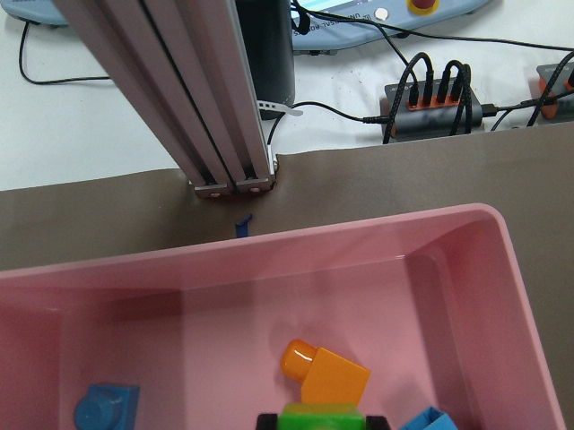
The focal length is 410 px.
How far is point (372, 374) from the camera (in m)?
0.307
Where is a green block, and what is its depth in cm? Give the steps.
Location: (300, 416)
Endpoints: (279, 416), (362, 416)
Span in pixels = 362 - 279 = 83 px
Physical span ≈ 3.0 cm
Depth = focal length · physical span / span in pixels = 410 · 3.0 / 83 = 14.8 cm
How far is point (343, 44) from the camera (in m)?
0.482
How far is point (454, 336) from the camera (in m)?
0.311
